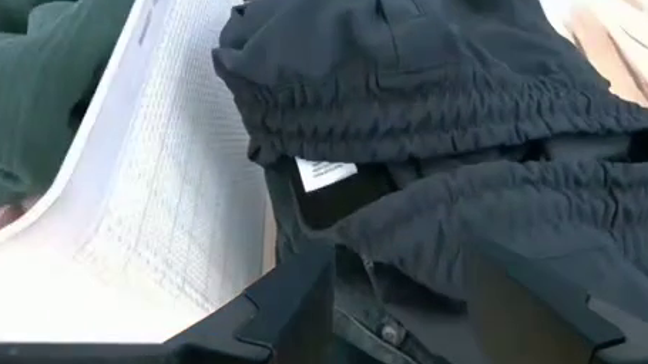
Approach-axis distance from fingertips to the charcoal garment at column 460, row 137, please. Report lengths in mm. 120 mm in the pointing direction.
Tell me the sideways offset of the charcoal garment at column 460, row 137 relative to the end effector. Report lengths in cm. Best guess: 4.3 cm right.
